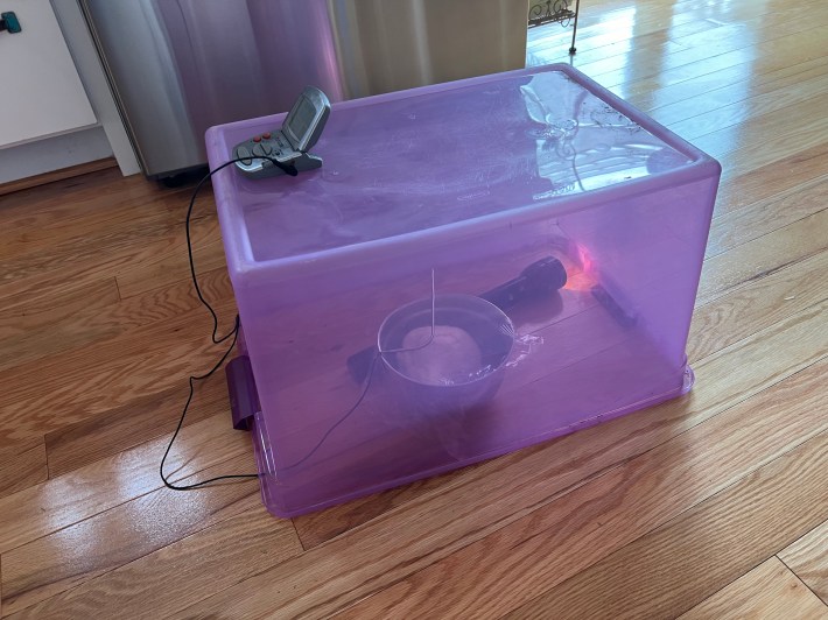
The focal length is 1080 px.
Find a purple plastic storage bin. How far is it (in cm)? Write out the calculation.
Position in the image: (458, 279)
Edge pixels: (231, 380), (717, 163)
Size in the image = sqrt((717 - 231)^2 + (380 - 163)^2) = 532 px
Physical size ≈ 56.8 cm
Depth = focal length * physical size / size in the image = 1080 * 56.8 / 532 = 115.3 cm
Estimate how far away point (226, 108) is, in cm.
165.3
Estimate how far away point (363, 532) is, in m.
1.13
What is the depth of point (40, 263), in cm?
155.5
